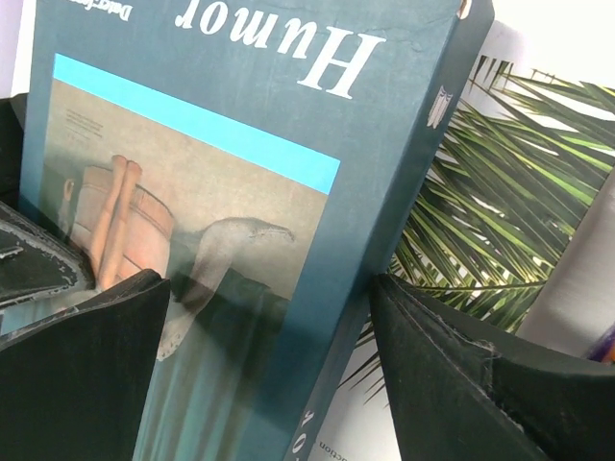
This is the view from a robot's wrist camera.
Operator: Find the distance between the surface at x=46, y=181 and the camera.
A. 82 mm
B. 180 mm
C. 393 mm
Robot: B
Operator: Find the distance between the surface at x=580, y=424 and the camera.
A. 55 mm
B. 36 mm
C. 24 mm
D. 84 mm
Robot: A
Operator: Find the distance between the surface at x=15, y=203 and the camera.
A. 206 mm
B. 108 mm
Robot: A
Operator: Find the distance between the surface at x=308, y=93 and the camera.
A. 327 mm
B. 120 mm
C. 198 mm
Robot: B
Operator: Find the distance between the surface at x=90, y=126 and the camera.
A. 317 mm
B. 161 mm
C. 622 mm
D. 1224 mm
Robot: B
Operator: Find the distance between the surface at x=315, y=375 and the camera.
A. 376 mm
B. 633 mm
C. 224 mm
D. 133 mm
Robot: D
